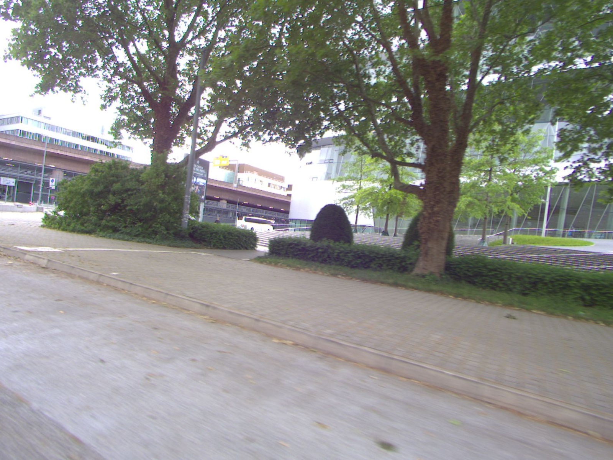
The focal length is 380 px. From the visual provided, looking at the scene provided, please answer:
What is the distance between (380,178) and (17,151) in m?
72.0

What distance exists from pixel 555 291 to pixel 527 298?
1.38 m

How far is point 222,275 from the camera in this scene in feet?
30.3

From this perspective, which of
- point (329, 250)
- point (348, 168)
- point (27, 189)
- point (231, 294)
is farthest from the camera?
point (27, 189)

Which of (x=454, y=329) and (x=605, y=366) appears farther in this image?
(x=454, y=329)

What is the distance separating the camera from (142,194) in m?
17.2

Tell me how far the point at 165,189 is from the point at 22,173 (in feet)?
225

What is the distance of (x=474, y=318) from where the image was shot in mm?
7528

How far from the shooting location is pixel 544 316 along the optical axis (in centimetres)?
959

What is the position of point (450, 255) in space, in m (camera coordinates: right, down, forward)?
(5.42, 0.95, 14.29)

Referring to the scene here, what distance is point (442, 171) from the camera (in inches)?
490

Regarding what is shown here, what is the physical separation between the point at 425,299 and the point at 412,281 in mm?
2473

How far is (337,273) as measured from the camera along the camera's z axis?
516 inches

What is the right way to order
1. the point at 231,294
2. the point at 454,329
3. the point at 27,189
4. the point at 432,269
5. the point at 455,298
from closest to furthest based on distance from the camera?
the point at 454,329 < the point at 231,294 < the point at 455,298 < the point at 432,269 < the point at 27,189

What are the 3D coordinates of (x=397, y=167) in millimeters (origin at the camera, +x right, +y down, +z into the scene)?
(3501, -2316, 14736)

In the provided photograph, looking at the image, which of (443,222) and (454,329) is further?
(443,222)

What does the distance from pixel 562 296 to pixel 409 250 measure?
487 centimetres

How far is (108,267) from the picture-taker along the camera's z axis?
27.5 ft

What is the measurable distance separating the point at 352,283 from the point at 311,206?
216 ft

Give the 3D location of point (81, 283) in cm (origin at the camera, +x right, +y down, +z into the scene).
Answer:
(-435, 99, 720)

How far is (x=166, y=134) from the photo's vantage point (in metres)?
19.5

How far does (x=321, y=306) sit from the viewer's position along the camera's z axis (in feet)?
22.5

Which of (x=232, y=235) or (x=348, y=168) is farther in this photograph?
(x=348, y=168)
